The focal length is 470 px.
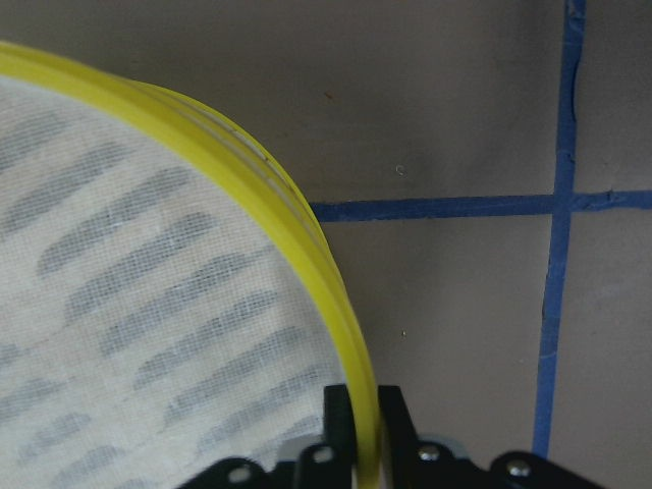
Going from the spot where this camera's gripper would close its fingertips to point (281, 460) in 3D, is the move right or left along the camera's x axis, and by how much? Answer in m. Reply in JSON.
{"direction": "left", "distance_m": 0.024}

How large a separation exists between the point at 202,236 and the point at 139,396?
7.4 centimetres

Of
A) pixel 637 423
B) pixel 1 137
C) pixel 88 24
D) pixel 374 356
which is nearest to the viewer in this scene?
pixel 1 137

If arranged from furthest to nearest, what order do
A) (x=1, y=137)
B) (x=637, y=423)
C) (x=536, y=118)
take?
1. (x=637, y=423)
2. (x=536, y=118)
3. (x=1, y=137)

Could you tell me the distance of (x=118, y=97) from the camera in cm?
11.8

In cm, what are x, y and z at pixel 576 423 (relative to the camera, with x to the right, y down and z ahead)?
(14.5, 10.3, 27.4)

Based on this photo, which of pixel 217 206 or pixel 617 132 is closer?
pixel 217 206

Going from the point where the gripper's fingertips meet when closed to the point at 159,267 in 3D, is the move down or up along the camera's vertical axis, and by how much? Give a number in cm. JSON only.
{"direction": "up", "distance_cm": 5.0}

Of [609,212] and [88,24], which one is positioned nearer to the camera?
[88,24]

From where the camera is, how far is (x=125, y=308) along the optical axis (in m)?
0.181

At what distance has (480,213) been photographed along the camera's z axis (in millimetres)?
241

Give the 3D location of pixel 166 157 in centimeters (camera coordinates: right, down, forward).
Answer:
(-5.5, -3.1, 16.3)

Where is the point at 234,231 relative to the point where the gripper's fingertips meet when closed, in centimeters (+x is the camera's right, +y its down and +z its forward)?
(-4.5, -6.3, 1.0)

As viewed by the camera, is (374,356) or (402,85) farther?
(374,356)

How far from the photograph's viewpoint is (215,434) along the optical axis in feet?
0.630

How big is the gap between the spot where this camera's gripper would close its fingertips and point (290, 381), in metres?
0.035

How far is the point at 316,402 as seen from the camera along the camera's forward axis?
0.181 m

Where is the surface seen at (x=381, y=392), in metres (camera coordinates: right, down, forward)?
(0.017, 0.047, 0.150)

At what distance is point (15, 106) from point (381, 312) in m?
0.181

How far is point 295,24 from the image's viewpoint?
215 mm

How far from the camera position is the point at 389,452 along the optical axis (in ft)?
0.398

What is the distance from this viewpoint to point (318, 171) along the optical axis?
0.231m

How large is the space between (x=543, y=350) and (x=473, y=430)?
0.198 feet

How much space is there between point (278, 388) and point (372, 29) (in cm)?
16.4

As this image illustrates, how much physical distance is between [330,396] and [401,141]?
13.3cm

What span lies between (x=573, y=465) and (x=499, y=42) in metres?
0.243

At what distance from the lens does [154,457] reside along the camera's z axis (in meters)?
0.196
